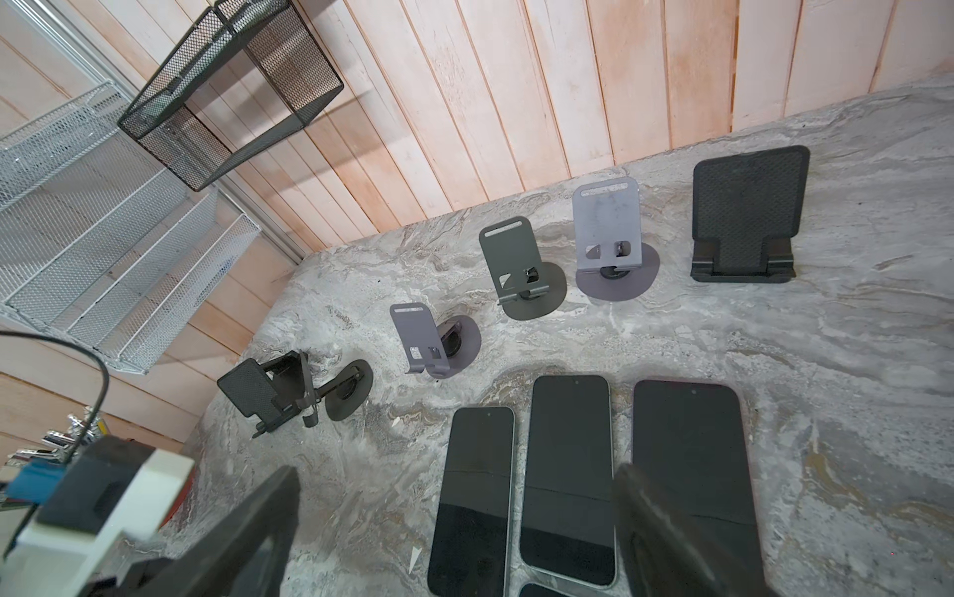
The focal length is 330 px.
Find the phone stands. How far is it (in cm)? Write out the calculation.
Location: (515, 259)
Opposite edges: (508, 218), (541, 316)
Size in pixels = √((541 - 508)² + (316 - 218)²) = 103 px
Real size ≈ 12.0 cm
Distance = focal length · real size / size in pixels = 330 · 12.0 / 103 = 38.4 cm
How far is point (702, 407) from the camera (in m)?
0.258
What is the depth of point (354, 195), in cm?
70.9
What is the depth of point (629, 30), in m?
0.386
